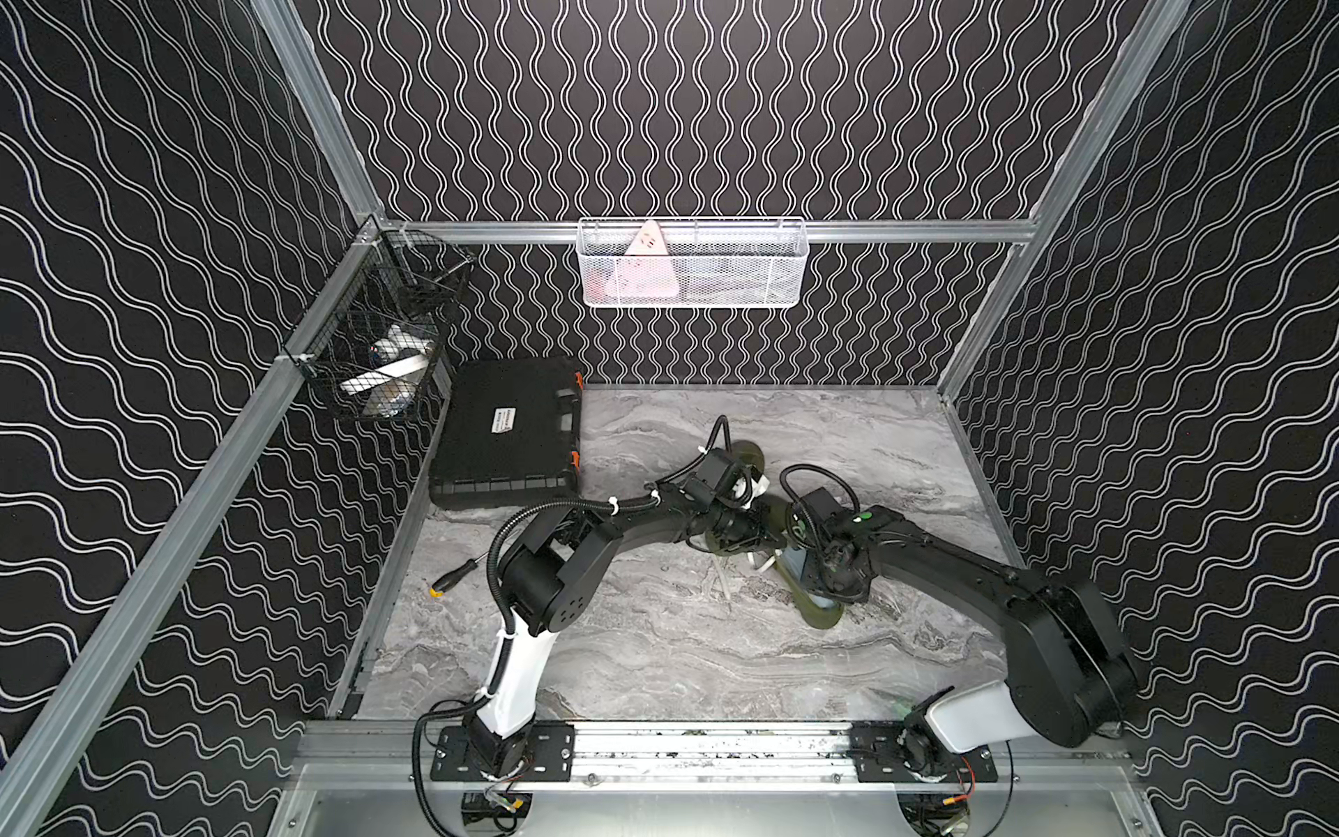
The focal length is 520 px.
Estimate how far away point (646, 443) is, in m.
1.136
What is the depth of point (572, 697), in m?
0.815
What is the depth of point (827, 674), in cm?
83.6
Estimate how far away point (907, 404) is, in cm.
120.6
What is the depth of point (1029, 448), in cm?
97.9
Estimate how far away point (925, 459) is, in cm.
111.1
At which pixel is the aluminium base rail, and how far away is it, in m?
(808, 752), 0.771 m
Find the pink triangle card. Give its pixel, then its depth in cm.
(647, 273), 88.4 cm
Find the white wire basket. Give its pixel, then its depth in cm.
(614, 276), 89.5 cm
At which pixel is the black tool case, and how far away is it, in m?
(512, 432), 1.049 m
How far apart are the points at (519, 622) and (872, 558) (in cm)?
41.0
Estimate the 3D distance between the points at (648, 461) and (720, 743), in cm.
54.2
